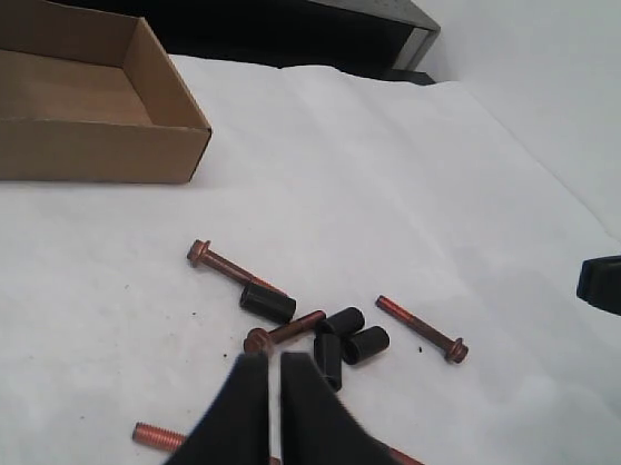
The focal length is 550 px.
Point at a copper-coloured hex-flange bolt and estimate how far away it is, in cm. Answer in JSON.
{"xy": [455, 349], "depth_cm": 40.0}
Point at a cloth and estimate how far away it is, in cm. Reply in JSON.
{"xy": [67, 325], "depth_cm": 29.2}
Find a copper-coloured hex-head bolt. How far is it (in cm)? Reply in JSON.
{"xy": [259, 339], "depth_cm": 32.8}
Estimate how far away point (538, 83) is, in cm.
79.0
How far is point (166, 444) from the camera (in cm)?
26.7
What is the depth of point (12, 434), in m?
0.24
